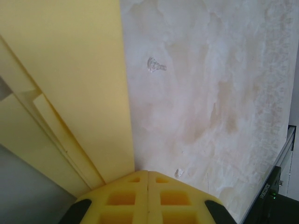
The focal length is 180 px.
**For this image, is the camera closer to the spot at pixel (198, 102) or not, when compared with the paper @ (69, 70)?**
No

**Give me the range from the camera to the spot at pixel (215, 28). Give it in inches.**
5.1

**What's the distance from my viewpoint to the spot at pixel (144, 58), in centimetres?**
8.7

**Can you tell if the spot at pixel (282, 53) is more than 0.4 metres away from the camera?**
No

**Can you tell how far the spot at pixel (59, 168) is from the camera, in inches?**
2.5

